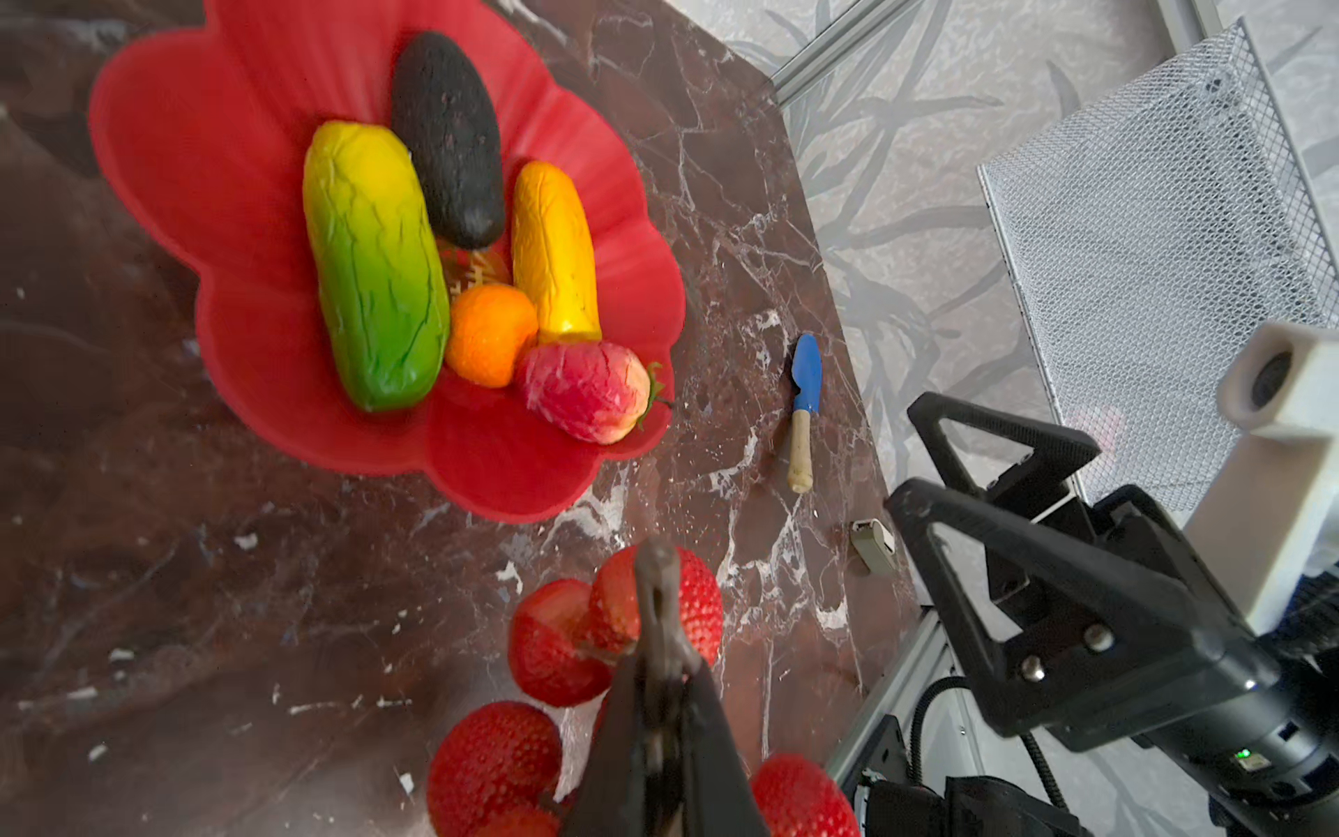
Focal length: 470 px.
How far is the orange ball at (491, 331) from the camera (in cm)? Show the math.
Actual span ≈ 4.7 cm
Edges: (483, 385), (500, 284)
Span in the image = √((500 − 483)² + (385 − 284)²) = 102 px
Distance = focal length × actual span ÷ span in the image = 470 × 4.7 ÷ 102 = 21.7 cm
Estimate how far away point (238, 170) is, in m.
0.184
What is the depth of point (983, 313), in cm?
57.9
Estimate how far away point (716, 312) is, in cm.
43.9
